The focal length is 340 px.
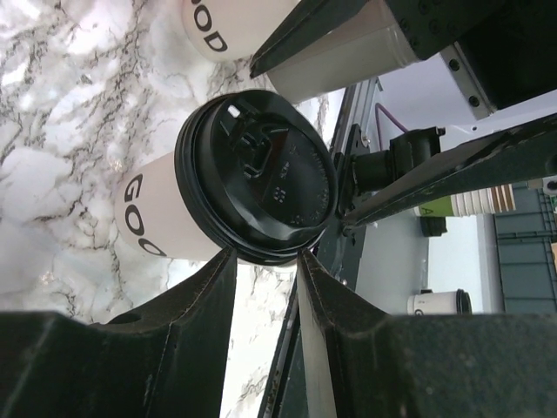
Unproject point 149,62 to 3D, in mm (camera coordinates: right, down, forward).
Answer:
(-100, -114, 256)

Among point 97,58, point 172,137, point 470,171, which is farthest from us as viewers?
point 172,137

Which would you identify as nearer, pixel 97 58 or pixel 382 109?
pixel 97 58

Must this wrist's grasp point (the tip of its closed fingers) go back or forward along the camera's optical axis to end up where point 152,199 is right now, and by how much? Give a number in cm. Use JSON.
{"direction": "forward", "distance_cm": 3.4}

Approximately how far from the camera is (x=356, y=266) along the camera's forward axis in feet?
1.769

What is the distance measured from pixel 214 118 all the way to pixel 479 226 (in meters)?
2.728

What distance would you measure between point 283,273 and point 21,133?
0.862 feet

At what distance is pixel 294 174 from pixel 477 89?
0.097 metres

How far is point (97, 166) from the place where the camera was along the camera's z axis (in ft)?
0.700

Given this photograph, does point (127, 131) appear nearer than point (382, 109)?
Yes

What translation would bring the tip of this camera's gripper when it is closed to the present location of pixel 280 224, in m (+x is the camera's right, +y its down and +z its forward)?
(0.006, -0.014, 0.002)

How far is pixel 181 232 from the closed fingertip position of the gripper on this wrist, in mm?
52

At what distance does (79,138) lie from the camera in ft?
0.676

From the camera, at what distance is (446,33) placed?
0.495 ft

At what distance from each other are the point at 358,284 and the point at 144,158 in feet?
1.305

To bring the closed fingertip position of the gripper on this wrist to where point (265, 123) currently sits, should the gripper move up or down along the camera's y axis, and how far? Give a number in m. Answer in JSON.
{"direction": "up", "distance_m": 0.063}

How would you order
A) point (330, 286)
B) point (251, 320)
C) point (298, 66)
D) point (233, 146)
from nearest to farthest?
point (330, 286) → point (233, 146) → point (251, 320) → point (298, 66)

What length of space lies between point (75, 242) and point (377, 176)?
431 millimetres

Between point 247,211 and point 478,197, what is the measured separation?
0.827 m

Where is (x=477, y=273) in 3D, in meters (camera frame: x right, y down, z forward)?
(1.321, 0.402, 2.271)

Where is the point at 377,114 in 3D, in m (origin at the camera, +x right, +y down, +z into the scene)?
(0.208, -0.212, 0.733)

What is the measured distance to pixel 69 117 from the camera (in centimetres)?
20.2

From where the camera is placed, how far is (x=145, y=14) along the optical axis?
10.15 inches

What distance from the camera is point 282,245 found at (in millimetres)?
157

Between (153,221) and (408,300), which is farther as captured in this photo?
(408,300)

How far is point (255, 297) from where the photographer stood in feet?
1.077

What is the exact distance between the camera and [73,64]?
0.208 metres
